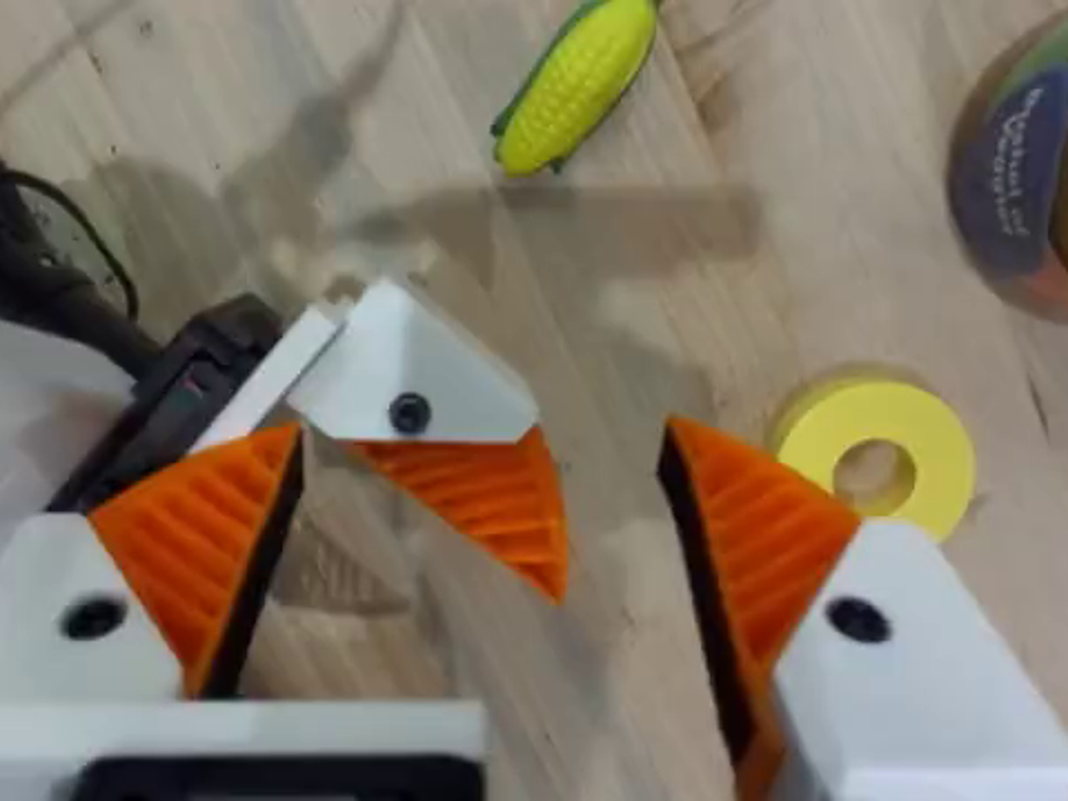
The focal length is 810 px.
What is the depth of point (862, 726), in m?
0.09
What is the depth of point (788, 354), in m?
0.37
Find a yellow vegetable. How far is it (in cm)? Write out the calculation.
Position in the image: (577, 81)
Opposite edges: (539, 58), (611, 109)
Size in pixels = √((611 - 539)² + (109 - 58)²) = 88 px
Real size ≈ 3.6 cm
Distance = focal length × real size / size in pixels = 810 × 3.6 / 88 = 33.1 cm
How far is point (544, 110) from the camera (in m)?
0.33
